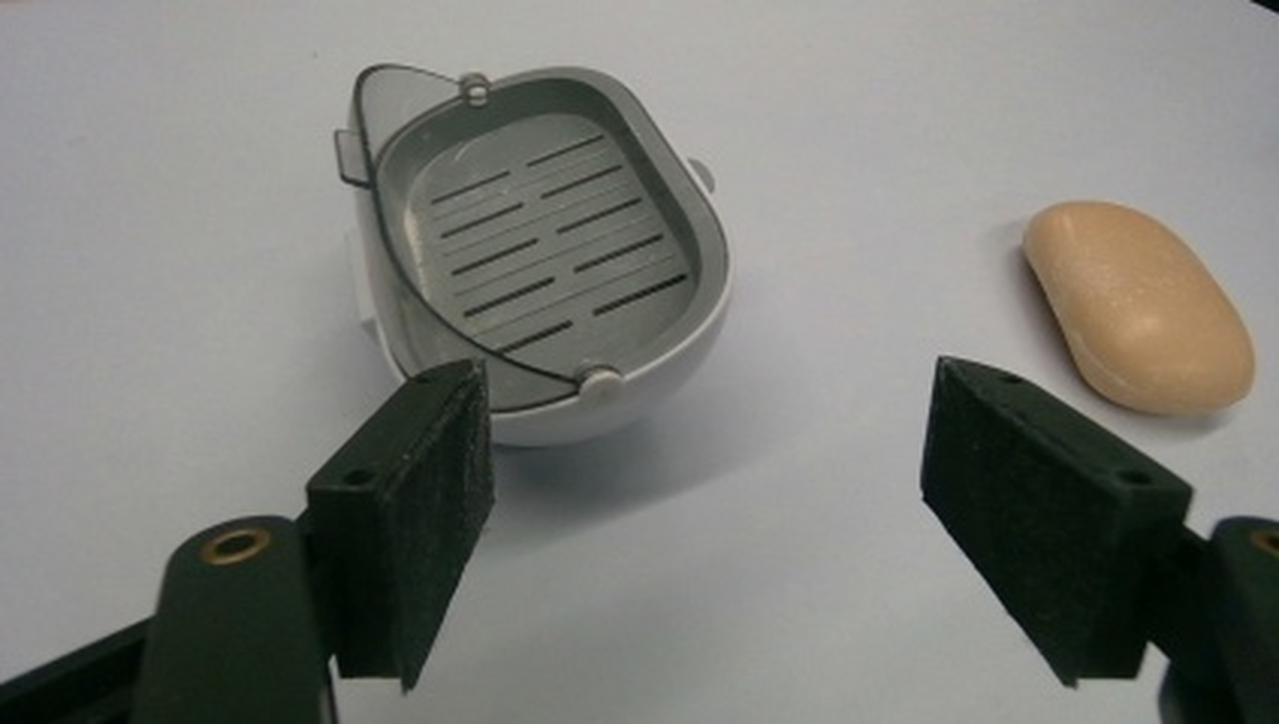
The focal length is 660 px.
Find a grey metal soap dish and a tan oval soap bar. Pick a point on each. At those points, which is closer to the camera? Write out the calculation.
Grey metal soap dish: pixel (547, 263), depth ≈ 17.8 cm
Tan oval soap bar: pixel (1153, 324), depth ≈ 19.9 cm
Depths: 17.8 < 19.9
Closer to the camera: grey metal soap dish
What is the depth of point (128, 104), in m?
0.260
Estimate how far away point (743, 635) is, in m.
0.153
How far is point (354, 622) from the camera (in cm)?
6.8
